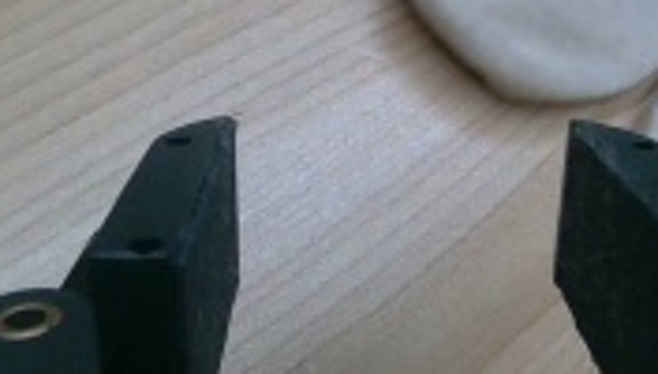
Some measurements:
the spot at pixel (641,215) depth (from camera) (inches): 3.2
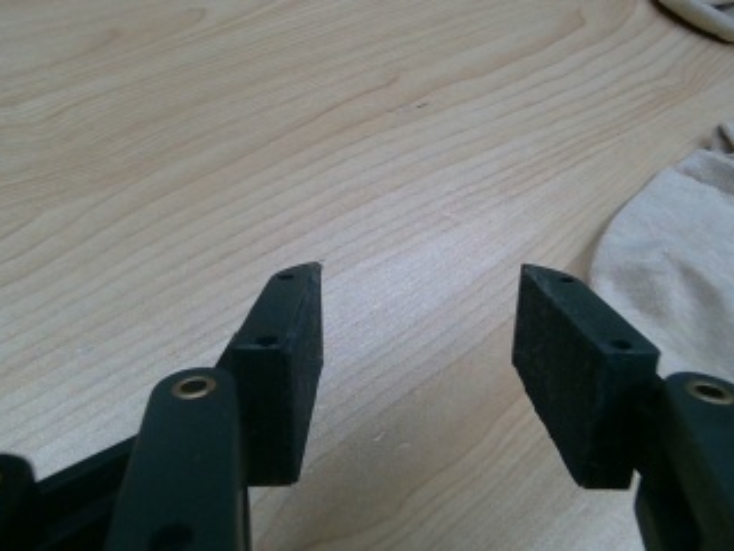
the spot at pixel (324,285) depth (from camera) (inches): 6.5
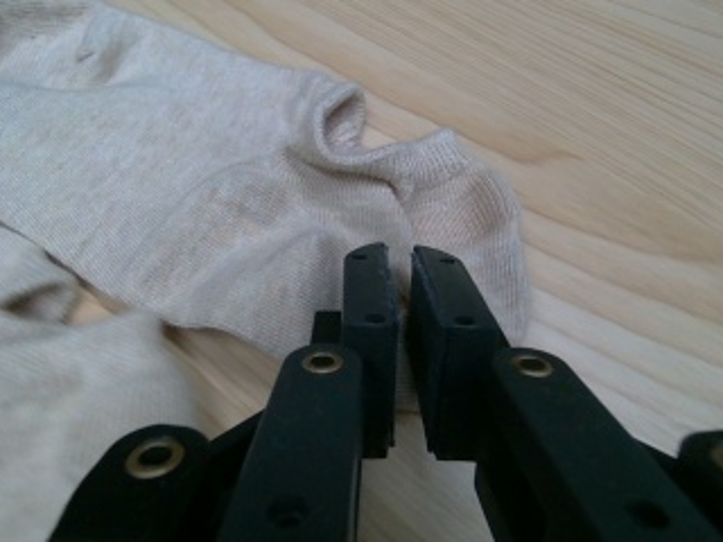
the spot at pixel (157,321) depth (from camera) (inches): 3.7
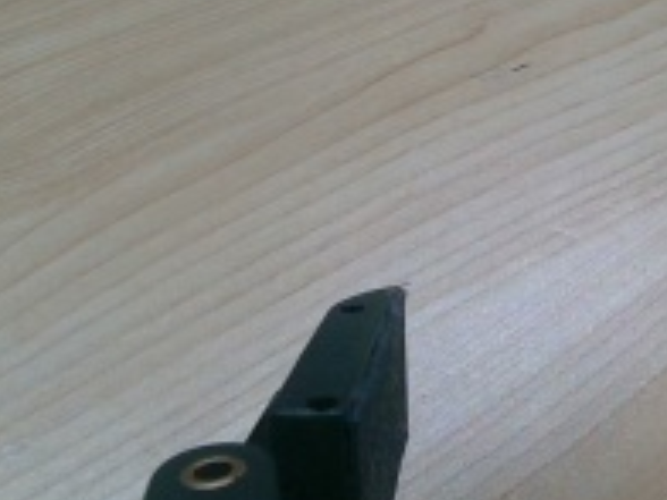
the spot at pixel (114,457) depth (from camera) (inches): 6.0
